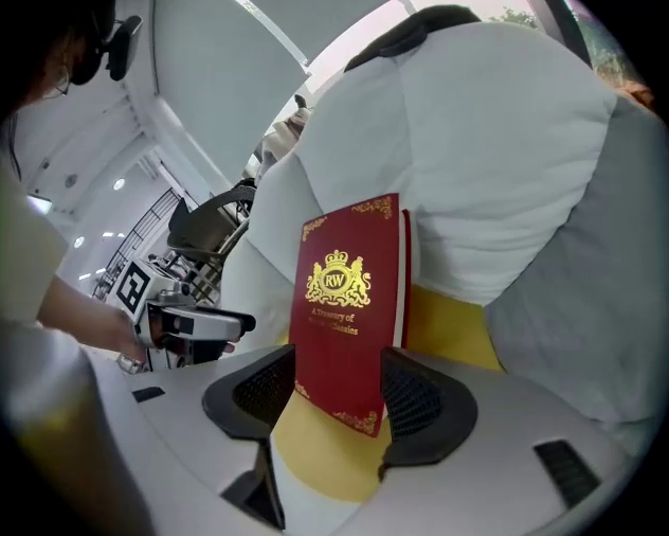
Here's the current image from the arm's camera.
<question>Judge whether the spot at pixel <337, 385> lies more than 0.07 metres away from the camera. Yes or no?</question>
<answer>yes</answer>
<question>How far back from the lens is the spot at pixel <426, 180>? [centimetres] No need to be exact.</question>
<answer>15 centimetres</answer>
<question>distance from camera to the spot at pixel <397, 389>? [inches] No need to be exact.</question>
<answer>3 inches</answer>
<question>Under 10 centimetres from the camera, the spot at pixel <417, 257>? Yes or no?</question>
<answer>no</answer>
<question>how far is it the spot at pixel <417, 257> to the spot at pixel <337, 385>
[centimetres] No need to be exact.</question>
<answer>20 centimetres</answer>
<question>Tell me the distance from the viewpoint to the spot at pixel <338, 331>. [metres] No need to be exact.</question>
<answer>0.18 metres</answer>
